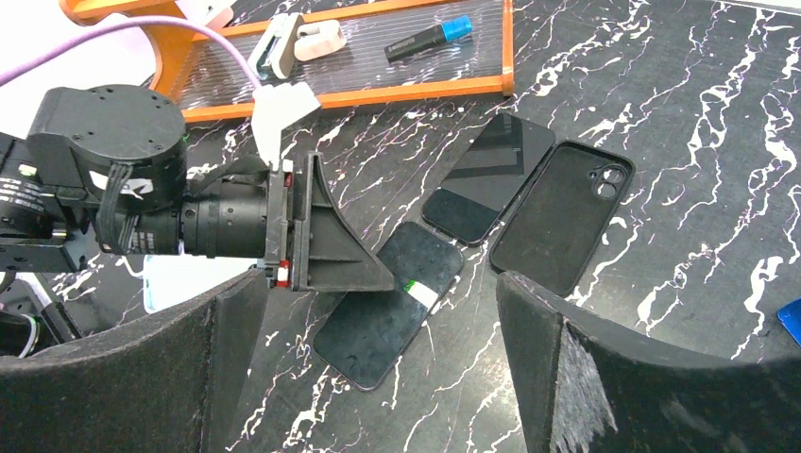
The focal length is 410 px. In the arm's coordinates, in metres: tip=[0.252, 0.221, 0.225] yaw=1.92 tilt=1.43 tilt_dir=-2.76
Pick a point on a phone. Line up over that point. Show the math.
Phone: pixel (363, 339)
Spot straight below the gripper: (458, 387)
Error right in the picture: about -0.078 m
Error up in the picture: about 0.043 m
Picture right, in the arm's axes = (cos(yaw), sin(yaw)) = (cos(1.92), sin(1.92)) = (-0.342, 0.940)
Picture up, in the arm's axes = (-sin(yaw), cos(yaw)) = (-0.940, -0.342)
Move = error right * picture right + error up * picture up = -0.078 * (-0.342, 0.940) + 0.043 * (-0.940, -0.342) = (-0.014, -0.088) m
Goal = tip + move = (0.252, 0.221) + (-0.014, -0.088) = (0.238, 0.133) m
Length of the move = sqrt((-0.014)^2 + (-0.088)^2) = 0.089 m
Lined up before moving (within 0.02 m)? 0.089 >= 0.02, so no
